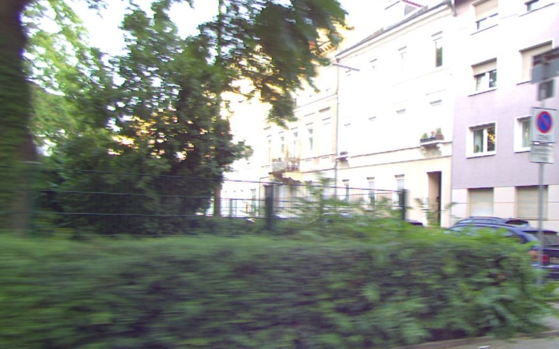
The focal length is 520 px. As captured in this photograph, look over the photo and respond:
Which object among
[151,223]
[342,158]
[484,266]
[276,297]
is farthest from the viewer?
[342,158]

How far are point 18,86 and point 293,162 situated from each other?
110 ft

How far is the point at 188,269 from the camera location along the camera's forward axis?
435 cm

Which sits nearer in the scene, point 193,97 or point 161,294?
point 161,294

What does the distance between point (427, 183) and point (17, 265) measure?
2489cm

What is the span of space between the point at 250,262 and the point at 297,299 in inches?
24.7

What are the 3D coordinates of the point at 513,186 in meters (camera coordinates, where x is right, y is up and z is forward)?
(9.96, -0.49, 21.45)

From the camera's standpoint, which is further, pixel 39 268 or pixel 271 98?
pixel 271 98

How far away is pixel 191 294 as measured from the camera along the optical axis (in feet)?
14.1

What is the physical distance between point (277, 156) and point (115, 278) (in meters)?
37.3

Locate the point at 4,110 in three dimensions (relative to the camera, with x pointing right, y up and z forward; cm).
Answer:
(-309, 67, 632)

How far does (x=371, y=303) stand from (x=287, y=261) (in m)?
1.14

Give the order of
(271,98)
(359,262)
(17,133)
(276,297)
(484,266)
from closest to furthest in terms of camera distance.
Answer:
(276,297), (359,262), (484,266), (17,133), (271,98)

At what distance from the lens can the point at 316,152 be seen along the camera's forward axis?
37088 mm

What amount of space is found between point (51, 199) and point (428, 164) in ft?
56.2

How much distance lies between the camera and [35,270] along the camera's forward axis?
392 centimetres

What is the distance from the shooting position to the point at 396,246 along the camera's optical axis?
5406 millimetres

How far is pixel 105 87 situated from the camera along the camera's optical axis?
48.8ft

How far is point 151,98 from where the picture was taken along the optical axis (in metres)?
15.9

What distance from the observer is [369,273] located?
5164 millimetres

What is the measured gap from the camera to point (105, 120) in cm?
1487

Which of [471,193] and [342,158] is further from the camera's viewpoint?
[342,158]

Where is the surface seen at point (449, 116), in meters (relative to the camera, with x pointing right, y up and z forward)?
(8.33, 2.71, 25.21)
